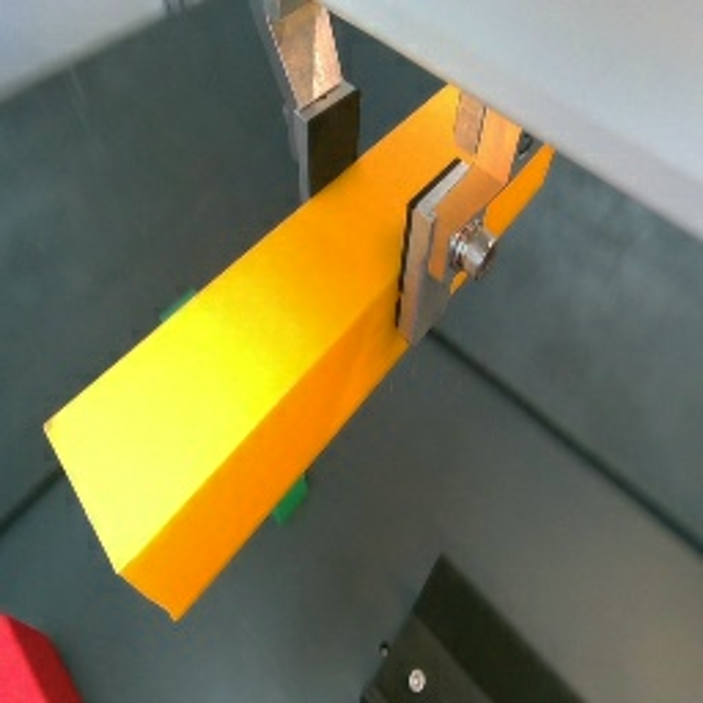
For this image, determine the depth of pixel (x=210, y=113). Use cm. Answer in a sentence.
Looking through the camera, pixel (x=210, y=113) is about 42.2cm away.
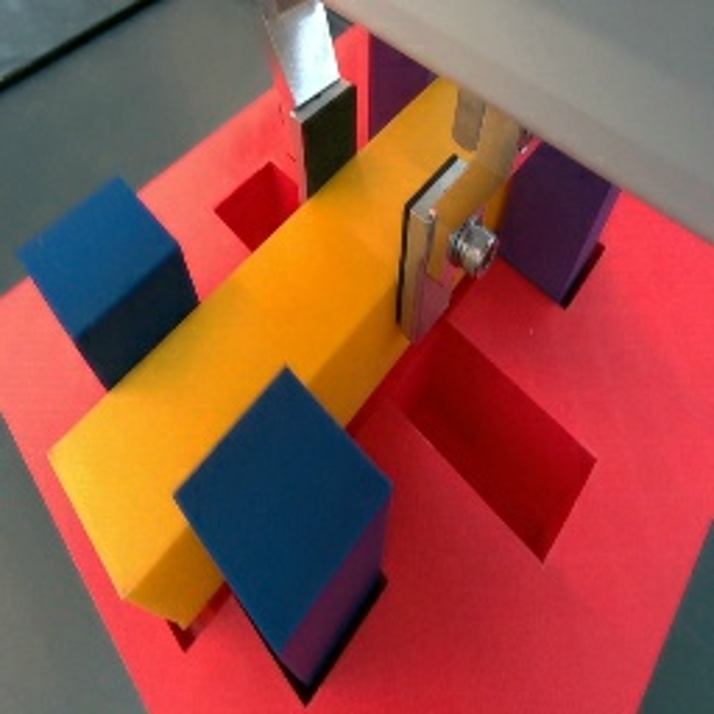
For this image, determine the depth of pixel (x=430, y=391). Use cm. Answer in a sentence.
Looking through the camera, pixel (x=430, y=391) is about 19.6cm away.
